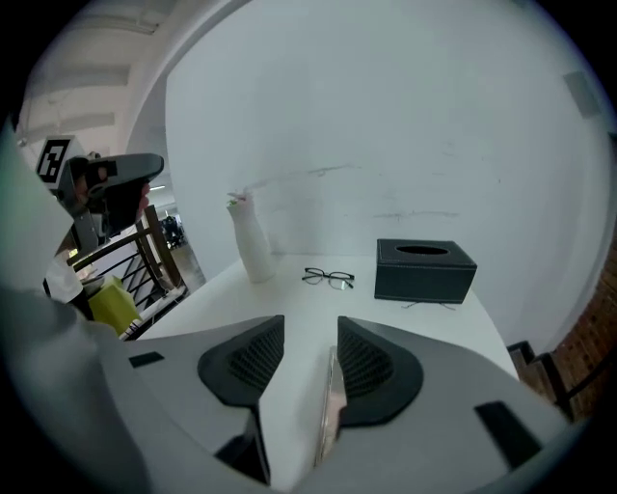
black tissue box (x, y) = (424, 271)
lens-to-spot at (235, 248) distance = 66.8 cm
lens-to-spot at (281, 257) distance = 54.4 cm
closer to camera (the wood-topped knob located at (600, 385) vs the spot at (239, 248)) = not visible
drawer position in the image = no drawer visible
